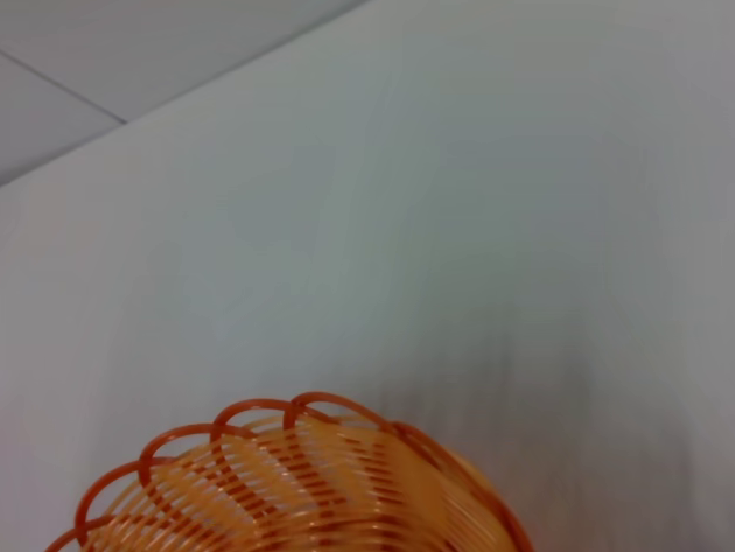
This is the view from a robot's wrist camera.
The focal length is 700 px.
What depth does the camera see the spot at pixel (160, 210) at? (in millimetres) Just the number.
444

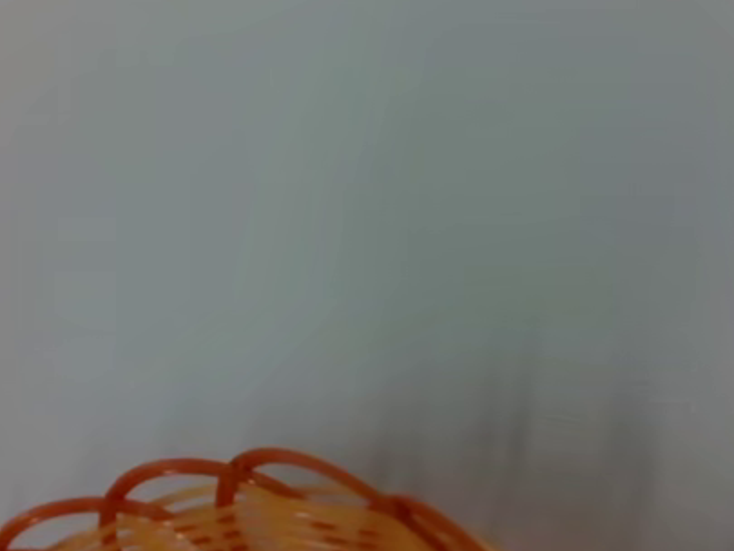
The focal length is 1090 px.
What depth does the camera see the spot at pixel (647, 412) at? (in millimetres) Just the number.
236

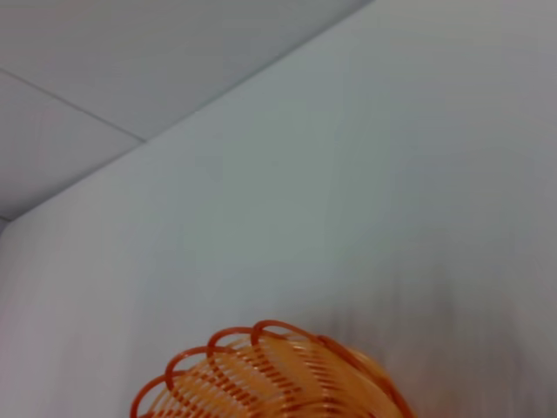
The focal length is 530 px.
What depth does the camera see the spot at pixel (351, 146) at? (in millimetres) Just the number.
334

